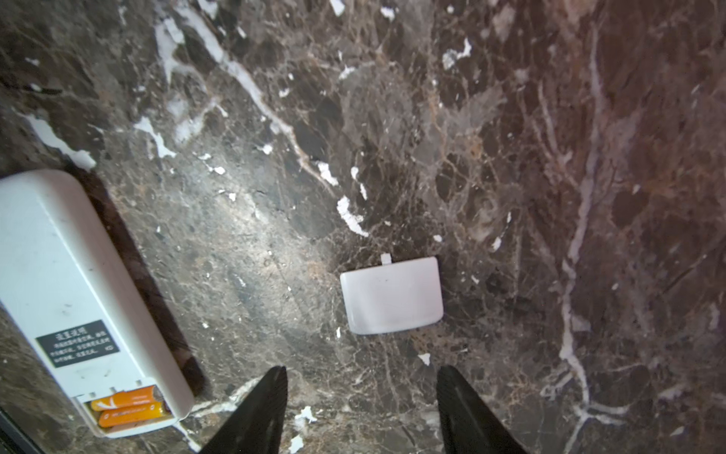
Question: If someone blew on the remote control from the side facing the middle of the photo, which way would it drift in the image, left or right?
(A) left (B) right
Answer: (A) left

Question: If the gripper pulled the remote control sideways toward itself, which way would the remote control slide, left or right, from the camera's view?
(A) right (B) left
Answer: (A) right

